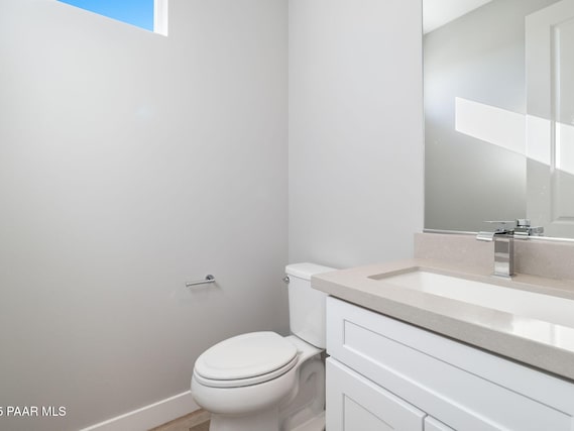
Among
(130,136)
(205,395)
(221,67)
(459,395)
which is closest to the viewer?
(459,395)

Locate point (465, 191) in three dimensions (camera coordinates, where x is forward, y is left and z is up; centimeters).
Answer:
(108, -68, 9)

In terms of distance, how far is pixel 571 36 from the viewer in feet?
2.70

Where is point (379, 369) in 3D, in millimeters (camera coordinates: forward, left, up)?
(705, -229, -379)

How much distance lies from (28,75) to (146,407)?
160cm

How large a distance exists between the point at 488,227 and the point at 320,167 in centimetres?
91

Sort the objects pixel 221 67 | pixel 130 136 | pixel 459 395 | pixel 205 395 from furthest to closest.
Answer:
pixel 221 67 > pixel 130 136 > pixel 205 395 > pixel 459 395

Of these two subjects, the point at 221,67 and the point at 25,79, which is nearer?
the point at 25,79

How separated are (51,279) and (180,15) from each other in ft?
4.67

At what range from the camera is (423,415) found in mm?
612

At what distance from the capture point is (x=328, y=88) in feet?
5.30

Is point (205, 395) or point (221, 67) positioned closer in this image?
point (205, 395)

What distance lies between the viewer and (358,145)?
56.8 inches

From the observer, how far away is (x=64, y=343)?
126 cm

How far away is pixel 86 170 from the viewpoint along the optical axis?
130 cm

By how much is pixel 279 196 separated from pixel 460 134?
110 centimetres

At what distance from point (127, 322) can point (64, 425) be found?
1.54 feet

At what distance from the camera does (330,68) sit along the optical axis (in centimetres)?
160

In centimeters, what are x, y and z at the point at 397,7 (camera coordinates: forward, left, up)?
(125, -49, 91)

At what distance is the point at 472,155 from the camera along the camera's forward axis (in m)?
1.07

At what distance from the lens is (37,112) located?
1.20m

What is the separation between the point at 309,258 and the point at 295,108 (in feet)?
3.21

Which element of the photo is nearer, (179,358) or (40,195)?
(40,195)
